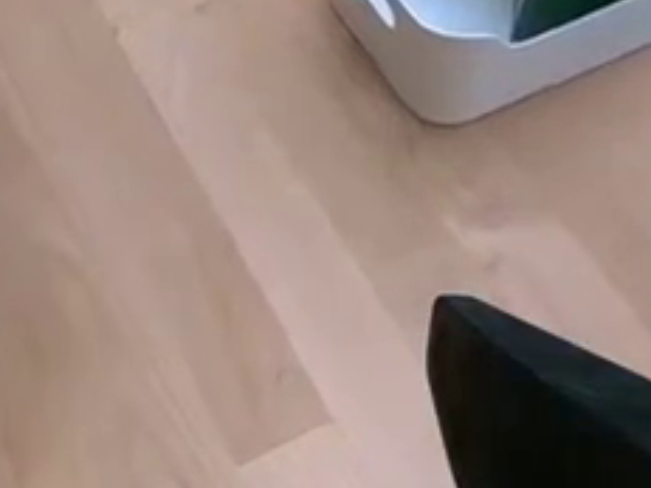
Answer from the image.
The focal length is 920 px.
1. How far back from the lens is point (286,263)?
45.5cm.
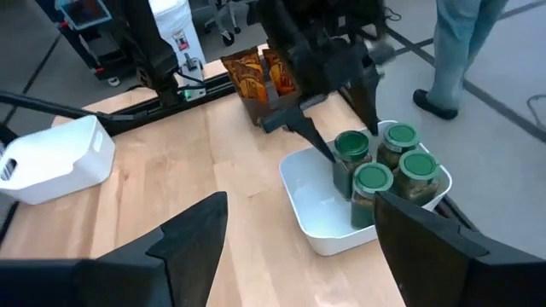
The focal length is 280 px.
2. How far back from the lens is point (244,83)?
54.9cm.
